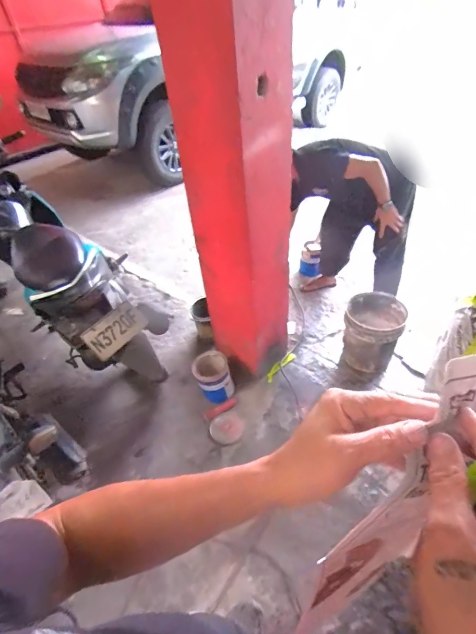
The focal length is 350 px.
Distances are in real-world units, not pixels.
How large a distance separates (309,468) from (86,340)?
1.229 meters

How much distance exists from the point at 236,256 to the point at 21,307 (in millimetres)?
1509

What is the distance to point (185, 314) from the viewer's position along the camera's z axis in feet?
6.680

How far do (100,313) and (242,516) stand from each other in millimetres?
1184

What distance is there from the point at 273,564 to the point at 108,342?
99.1cm

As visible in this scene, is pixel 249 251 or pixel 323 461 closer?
pixel 323 461

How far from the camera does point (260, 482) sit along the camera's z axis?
11.93 inches

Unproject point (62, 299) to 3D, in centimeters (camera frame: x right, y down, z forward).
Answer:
(-60.0, -6.2, 120.6)

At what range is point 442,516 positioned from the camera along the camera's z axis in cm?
22.4

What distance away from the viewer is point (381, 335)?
5.062 ft

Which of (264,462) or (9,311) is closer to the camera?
(264,462)

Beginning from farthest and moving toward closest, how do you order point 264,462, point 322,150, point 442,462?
point 322,150 > point 264,462 > point 442,462

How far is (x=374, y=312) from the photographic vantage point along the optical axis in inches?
68.51

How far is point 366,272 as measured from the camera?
207.2 cm

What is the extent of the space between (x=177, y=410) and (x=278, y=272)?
781 millimetres

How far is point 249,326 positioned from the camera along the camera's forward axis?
171.0cm

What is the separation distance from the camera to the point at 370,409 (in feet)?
0.948

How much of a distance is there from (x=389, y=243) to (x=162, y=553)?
5.691ft

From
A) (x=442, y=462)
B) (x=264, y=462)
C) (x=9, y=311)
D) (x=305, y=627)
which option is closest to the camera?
(x=442, y=462)

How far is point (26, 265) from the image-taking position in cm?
175.2

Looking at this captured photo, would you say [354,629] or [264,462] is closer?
[264,462]

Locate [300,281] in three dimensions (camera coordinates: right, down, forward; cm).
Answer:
(39.9, -22.9, 225.5)

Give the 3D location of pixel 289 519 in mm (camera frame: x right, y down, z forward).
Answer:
(191, 744, 1292)
